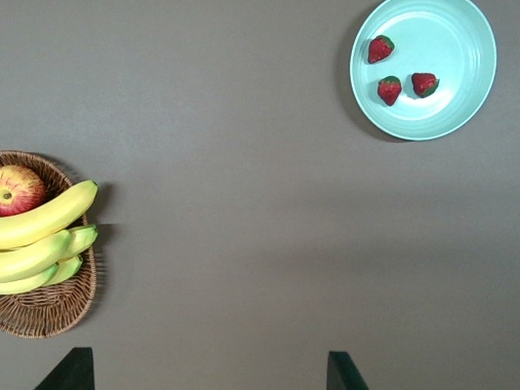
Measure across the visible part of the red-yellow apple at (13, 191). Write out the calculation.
Actual span ≈ 6.4 cm
Edge pixels: (5, 165), (20, 212)
Apparent span = √((20 - 5)² + (212 - 165)²) = 49 px
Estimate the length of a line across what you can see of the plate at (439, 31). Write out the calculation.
Actual span ≈ 19.6 cm
Edge pixels: (350, 63), (495, 63)
Apparent span = 495 - 350 = 145 px
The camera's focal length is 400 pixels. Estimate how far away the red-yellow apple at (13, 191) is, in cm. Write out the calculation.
Depth = focal length · actual span / apparent span = 400 · 6.4 / 49 = 52.2 cm
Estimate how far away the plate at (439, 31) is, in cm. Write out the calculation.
Depth = focal length · actual span / apparent span = 400 · 19.6 / 145 = 54.1 cm
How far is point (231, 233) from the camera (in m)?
0.597
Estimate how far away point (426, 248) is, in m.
0.600
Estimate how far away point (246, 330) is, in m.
0.622
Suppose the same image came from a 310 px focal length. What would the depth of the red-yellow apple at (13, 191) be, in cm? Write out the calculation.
Depth = focal length · actual span / apparent span = 310 · 6.4 / 49 = 40.5 cm
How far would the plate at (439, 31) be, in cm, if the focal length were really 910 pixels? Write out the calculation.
Depth = focal length · actual span / apparent span = 910 · 19.6 / 145 = 123.0 cm
